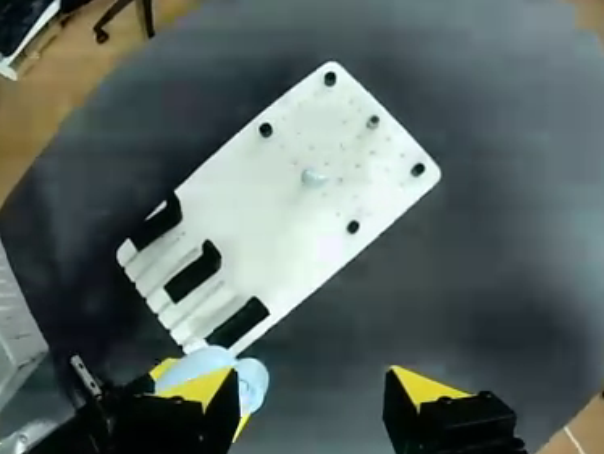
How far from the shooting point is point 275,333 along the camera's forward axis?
30.5cm

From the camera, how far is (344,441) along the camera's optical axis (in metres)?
0.29

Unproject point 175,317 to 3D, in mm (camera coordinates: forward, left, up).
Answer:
(308, 124, -86)

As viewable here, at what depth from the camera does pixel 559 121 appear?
299 mm

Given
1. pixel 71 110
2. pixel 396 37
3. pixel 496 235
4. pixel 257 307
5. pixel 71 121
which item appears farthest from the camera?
pixel 71 110

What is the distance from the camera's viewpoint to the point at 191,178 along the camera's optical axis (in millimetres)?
319

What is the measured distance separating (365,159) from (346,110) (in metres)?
0.05

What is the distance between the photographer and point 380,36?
1.060 ft

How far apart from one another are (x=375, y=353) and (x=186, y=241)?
0.21 metres

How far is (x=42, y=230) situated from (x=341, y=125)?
1.242 feet

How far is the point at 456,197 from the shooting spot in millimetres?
302

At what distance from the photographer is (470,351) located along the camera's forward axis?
0.29m

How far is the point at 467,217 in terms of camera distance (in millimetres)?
299

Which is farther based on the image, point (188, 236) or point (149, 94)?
point (149, 94)

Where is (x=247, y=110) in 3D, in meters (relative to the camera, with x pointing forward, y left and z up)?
(0.327, 0.055, 0.117)

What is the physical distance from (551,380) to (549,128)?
285mm

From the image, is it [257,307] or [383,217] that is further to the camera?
[383,217]

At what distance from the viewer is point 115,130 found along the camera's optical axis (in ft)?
1.12

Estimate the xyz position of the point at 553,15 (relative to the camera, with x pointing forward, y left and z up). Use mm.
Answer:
(312, -342, 309)

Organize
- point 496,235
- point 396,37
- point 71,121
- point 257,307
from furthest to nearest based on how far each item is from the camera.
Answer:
point 71,121
point 396,37
point 496,235
point 257,307

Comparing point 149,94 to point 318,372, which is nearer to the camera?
point 318,372

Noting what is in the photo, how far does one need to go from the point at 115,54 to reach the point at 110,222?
50.98 inches

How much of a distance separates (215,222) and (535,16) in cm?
47.9
